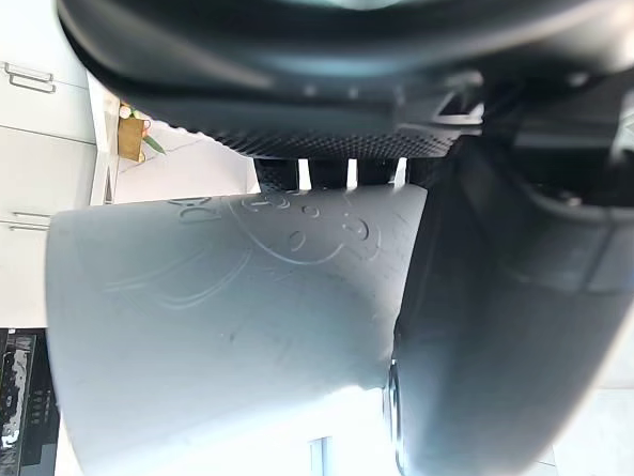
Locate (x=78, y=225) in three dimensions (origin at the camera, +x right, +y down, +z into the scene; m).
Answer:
(-0.062, -0.003, 0.089)

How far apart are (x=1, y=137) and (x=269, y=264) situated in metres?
1.446

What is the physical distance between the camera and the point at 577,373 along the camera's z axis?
5.1 cm

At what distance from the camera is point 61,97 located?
1107 millimetres

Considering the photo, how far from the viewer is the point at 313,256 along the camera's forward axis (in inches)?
3.57

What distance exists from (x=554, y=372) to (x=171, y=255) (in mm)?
87

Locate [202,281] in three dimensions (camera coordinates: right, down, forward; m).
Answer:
(-0.029, 0.011, 0.084)

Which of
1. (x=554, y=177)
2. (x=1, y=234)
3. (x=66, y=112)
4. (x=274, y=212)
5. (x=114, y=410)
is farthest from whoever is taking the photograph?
(x=66, y=112)

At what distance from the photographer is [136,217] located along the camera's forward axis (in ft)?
0.297

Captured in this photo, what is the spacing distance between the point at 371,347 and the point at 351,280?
19mm

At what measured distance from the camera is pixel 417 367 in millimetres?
67

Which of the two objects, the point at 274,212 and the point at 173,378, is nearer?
the point at 173,378

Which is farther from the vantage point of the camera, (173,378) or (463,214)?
(173,378)

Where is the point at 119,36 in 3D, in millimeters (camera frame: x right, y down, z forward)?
(-30, -30, 51)

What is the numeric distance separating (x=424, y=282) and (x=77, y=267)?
81 mm

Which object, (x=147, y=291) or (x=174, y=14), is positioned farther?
(x=147, y=291)

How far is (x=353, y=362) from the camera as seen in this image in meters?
0.082

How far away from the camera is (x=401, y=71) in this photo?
49mm

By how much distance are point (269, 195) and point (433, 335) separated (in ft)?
0.218

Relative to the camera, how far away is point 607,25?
0.123ft

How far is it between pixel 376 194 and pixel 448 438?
0.244 ft

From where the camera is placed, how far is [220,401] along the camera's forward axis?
77 millimetres

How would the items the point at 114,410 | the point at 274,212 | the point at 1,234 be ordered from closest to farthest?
the point at 114,410 < the point at 274,212 < the point at 1,234
